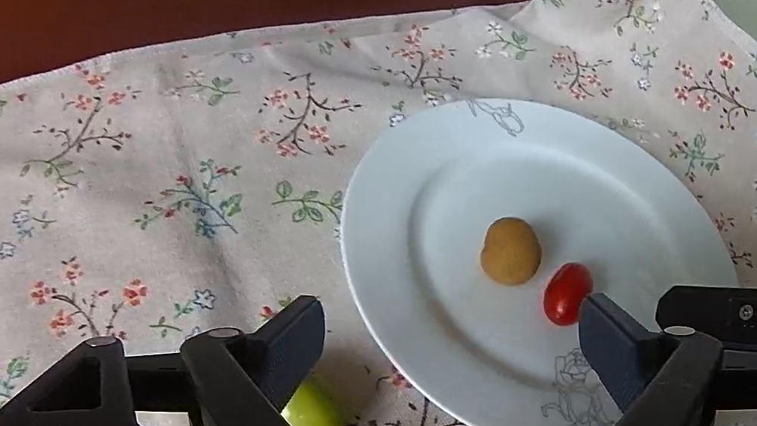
<question>4 centimetres wide hole, the brown kiwi-like fruit pass or not
1: Yes 2: No</question>
<answer>1</answer>
<question>If I drew a straight line from the brown kiwi-like fruit at <509, 260> to the cloth at <153, 195>, how long would it be?
1: 28 centimetres 2: 17 centimetres 3: 48 centimetres</question>
<answer>2</answer>
<question>distance from camera to the cloth at <153, 195>?
1: 23 centimetres 2: 47 centimetres</question>
<answer>1</answer>
<question>Compute the depth of the brown kiwi-like fruit in camera coordinates.
1: 24 centimetres 2: 11 centimetres</question>
<answer>1</answer>
